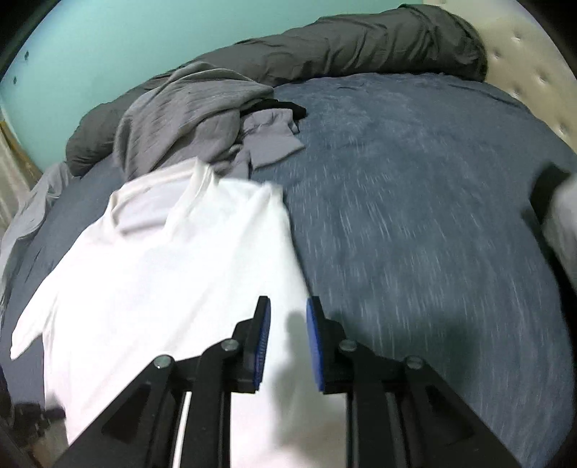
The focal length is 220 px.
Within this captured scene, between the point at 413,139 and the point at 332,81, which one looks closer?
the point at 413,139

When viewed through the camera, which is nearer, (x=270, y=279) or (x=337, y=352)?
(x=337, y=352)

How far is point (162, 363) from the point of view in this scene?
66 millimetres

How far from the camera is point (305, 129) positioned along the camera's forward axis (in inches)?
12.93

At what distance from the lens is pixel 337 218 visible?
8.24 inches

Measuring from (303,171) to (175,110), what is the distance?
226 mm

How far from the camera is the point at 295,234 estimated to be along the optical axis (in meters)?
0.210

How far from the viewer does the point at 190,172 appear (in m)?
0.256

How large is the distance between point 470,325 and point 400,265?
0.080 meters

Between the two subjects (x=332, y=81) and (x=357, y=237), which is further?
(x=332, y=81)

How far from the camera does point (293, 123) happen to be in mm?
333

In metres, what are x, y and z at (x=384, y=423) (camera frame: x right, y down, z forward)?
(0.026, 0.049, 0.043)

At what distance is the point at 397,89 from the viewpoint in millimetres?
377

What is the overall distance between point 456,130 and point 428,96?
167 millimetres

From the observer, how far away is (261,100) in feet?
1.100

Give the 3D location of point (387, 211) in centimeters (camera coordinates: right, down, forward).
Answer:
(9.5, -3.5, 20.0)

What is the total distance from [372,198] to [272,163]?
0.490 ft
